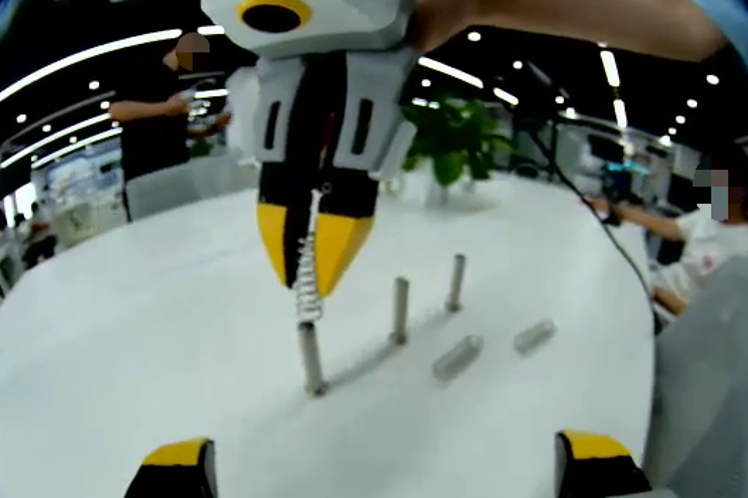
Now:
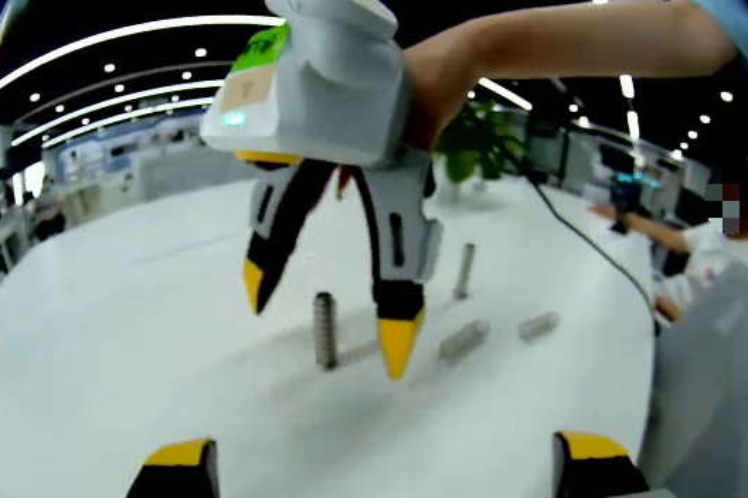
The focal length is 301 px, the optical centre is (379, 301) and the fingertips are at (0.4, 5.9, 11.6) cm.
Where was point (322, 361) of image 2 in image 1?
[310, 388]
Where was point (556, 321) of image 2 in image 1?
[552, 329]
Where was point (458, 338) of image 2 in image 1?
[451, 356]
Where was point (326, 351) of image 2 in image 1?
[312, 377]
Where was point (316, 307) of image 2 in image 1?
[299, 335]
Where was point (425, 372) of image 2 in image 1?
[419, 391]
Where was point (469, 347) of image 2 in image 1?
[463, 363]
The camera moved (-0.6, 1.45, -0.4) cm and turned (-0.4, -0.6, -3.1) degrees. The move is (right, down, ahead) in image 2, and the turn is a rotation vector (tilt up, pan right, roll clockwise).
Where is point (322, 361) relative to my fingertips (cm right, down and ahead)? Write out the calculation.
Match in image 1: (310, 388)
Lens distortion: too large to triangulate
Depth ≈ 20.9 cm
Right of the camera ≈ -4.1 cm
Down from the camera ≈ 4.3 cm
From the fingertips = (right, down, depth) − fingertips = (-4.1, 4.3, 20.9) − (0.4, 5.9, 11.6) = (-4.5, -1.6, 9.3) cm
Between the fingers? no
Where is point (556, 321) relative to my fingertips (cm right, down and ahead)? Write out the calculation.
Match in image 1: (552, 329)
Lens distortion: too large to triangulate
Depth ≈ 26.7 cm
Right of the camera ≈ 17.9 cm
Down from the camera ≈ 2.1 cm
From the fingertips = (right, down, depth) − fingertips = (17.9, 2.1, 26.7) − (0.4, 5.9, 11.6) = (17.5, -3.8, 15.1) cm
Between the fingers? no
